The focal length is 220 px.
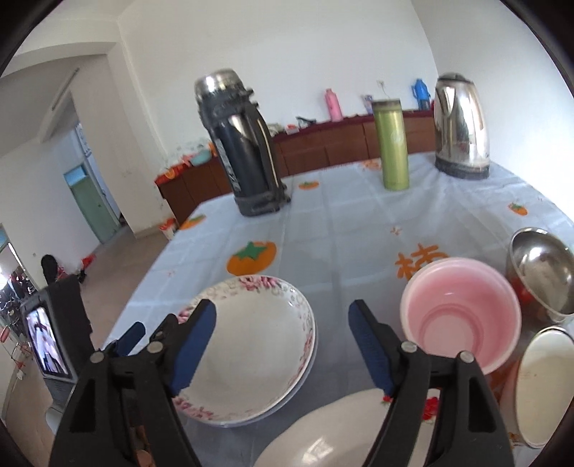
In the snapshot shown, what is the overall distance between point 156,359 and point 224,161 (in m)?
0.430

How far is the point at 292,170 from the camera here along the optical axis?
6.847 ft

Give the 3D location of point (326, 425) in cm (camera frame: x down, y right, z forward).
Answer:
(12.7, 3.2, 11.6)

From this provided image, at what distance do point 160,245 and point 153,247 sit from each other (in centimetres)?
15.2

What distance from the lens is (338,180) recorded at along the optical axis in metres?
0.516

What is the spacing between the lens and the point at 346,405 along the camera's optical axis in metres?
0.121

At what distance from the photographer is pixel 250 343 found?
21.7 centimetres

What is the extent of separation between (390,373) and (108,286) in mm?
3441

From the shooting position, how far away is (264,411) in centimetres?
12.6

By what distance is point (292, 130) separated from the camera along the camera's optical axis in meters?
1.966

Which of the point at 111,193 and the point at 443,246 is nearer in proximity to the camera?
the point at 443,246

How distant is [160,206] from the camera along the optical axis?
286.1 centimetres

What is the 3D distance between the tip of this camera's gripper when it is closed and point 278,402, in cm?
7.7

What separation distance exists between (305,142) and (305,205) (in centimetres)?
171.7

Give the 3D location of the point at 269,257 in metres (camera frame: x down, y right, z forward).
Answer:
(0.017, -0.017, 0.345)

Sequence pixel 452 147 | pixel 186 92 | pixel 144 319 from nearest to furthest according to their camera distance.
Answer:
pixel 144 319
pixel 452 147
pixel 186 92

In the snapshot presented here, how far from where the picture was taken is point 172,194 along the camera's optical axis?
2390 millimetres

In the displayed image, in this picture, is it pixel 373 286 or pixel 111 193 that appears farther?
pixel 111 193

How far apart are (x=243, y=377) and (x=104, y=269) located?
4131 mm

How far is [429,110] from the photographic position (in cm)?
157.2

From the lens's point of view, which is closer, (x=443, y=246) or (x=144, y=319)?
(x=443, y=246)

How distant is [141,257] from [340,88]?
10.856 feet

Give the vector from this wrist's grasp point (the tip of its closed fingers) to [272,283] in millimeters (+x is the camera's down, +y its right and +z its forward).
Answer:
(5, -11, 111)

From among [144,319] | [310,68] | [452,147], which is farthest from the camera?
[310,68]

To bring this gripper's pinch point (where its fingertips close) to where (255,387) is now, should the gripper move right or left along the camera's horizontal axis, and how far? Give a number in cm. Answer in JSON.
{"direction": "left", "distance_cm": 2.4}

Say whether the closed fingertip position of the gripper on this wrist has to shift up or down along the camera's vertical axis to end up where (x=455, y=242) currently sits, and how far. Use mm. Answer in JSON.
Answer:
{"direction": "up", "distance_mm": 42}

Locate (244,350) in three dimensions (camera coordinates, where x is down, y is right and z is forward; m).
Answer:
(0.110, -0.038, 0.213)
